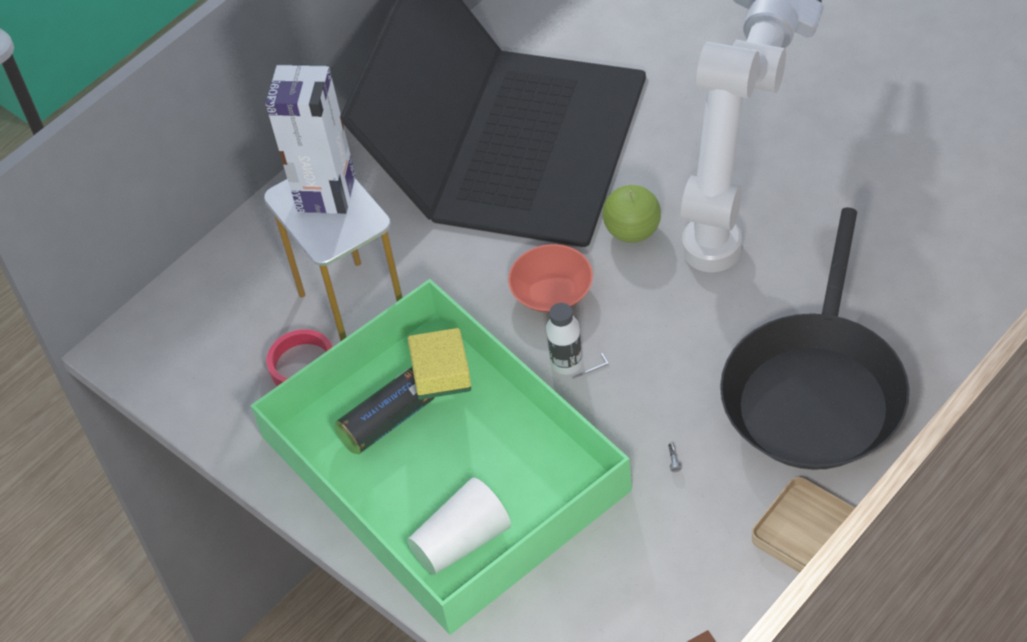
farther target (the laptop at pixel (x=490, y=125), the bolt at pixel (x=674, y=464)): the laptop
point (x=367, y=0) or the box at pixel (x=311, y=138) in front: the box at pixel (x=311, y=138)
distance from camera to point (x=605, y=443): 227 centimetres
